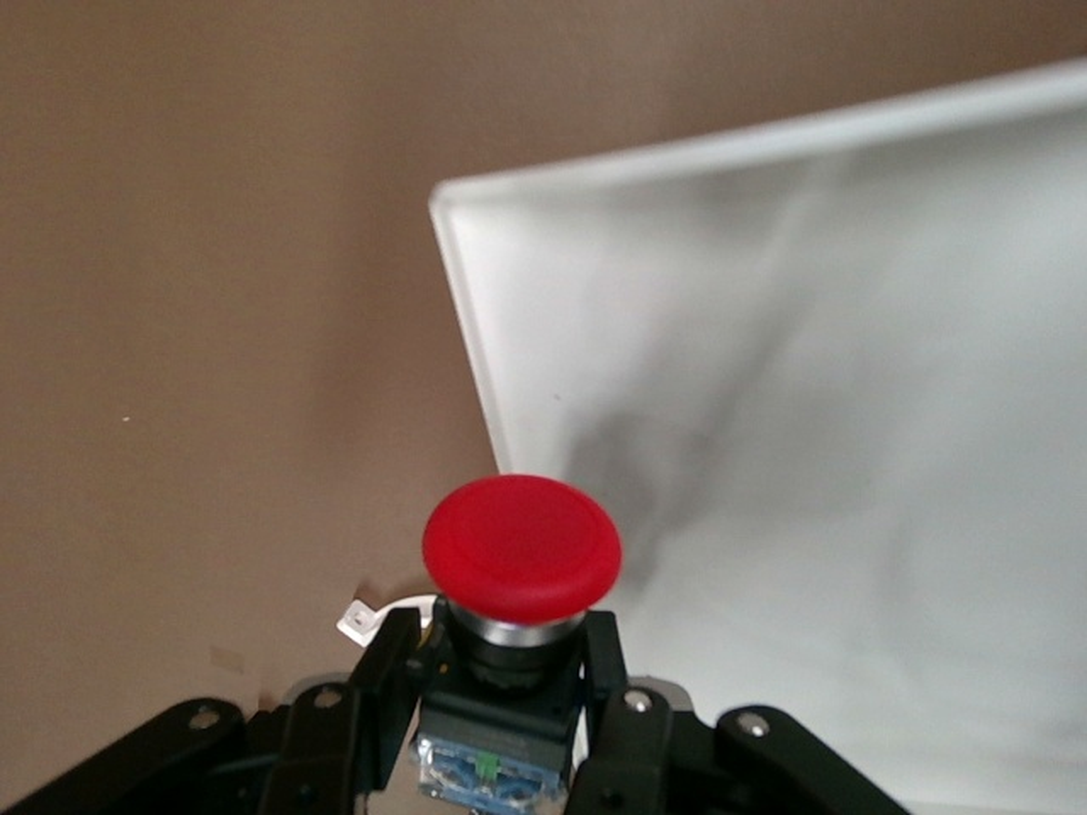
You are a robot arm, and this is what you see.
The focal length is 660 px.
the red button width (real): 0.038 m
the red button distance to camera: 0.126 m
